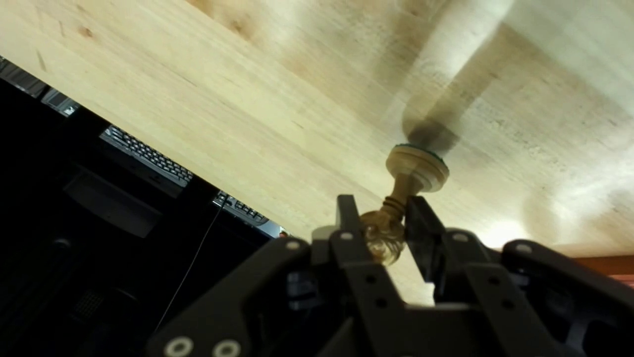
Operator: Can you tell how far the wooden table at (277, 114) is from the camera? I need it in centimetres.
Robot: 22.1 centimetres
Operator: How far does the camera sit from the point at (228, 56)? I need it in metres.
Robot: 0.201 metres
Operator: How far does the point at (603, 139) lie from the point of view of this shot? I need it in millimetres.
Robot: 147 millimetres
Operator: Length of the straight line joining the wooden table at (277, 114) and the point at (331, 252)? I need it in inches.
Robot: 4.9 inches
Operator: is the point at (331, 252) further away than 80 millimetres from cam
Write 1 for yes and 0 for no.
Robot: 1
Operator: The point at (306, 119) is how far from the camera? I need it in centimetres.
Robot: 21.3 centimetres
